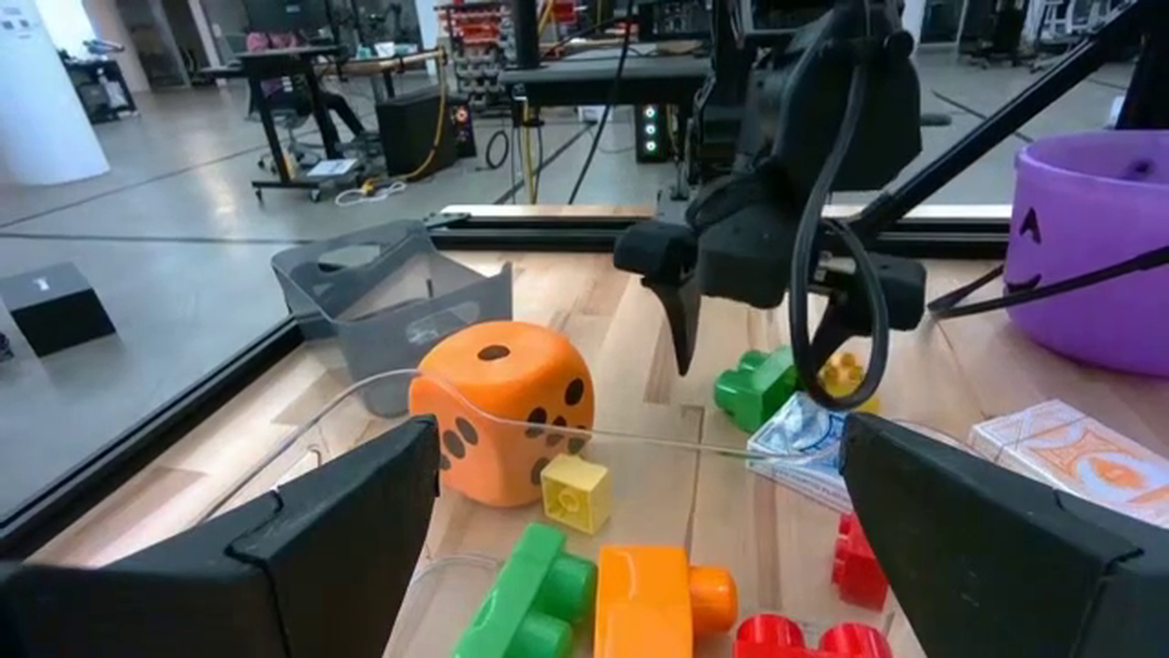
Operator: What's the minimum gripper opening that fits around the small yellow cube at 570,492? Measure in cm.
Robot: 3.6
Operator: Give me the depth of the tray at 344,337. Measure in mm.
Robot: 394
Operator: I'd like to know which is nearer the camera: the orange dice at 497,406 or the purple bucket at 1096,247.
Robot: orange dice
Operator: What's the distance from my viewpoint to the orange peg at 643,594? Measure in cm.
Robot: 23.7
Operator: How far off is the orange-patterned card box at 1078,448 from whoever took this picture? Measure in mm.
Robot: 323
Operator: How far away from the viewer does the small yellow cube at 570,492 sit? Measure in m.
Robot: 0.308
